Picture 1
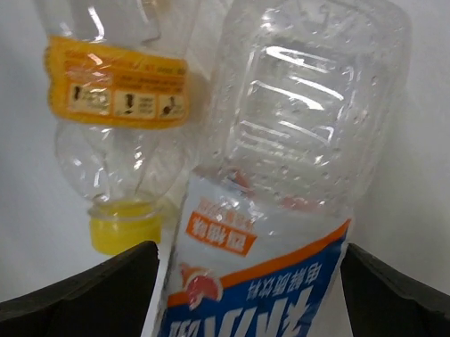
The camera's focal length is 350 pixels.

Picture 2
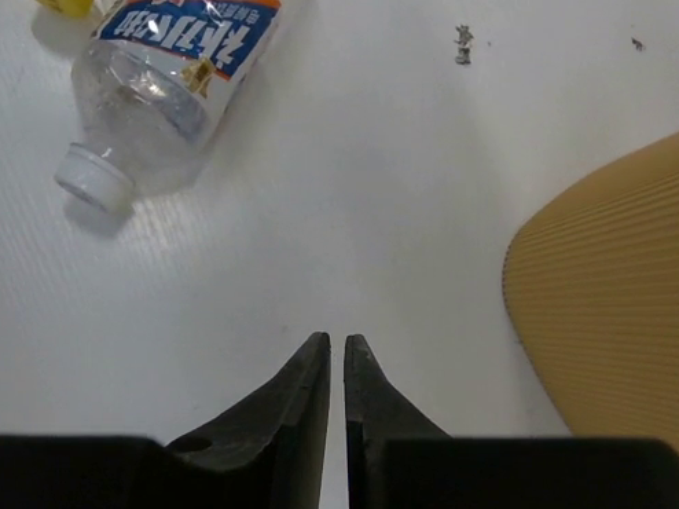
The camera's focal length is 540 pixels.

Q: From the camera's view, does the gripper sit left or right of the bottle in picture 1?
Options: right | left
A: left
